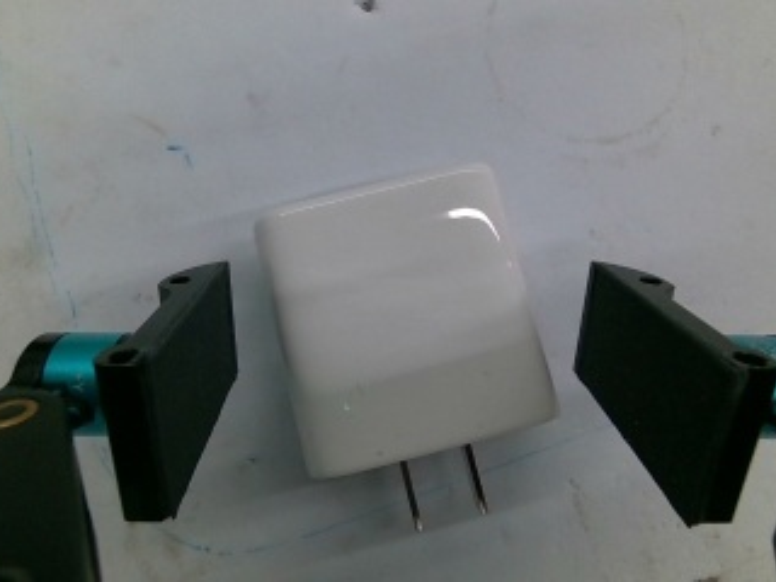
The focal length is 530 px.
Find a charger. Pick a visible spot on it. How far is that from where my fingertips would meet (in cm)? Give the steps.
Where the fingertips would meet: at (408, 300), depth ≈ 11.2 cm
Charger: at (413, 350), depth ≈ 9.7 cm
Ahead = object depth - fingertip depth = 9.7 - 11.2 = -1.5 cm
Right of the fingertips ≈ 0.0 cm
Down from the fingertips ≈ 0.9 cm
Straight-line distance = √(ahead² + right² + down²) = √((-1.5)² + 0.0² + 0.9²) = 1.7 cm
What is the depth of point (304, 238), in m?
0.100
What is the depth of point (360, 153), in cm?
12.4
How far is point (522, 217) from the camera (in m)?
0.122
